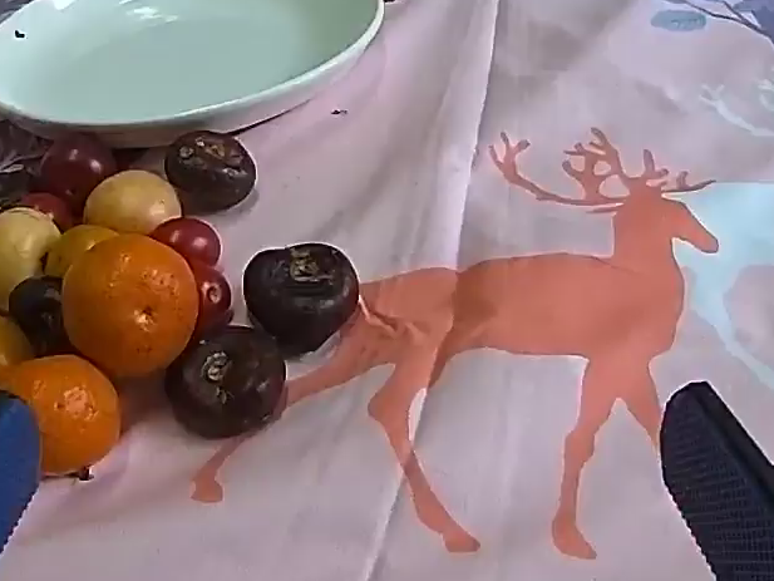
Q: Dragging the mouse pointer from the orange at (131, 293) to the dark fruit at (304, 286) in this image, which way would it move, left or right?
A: right
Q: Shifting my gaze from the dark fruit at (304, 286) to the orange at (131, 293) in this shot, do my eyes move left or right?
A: left
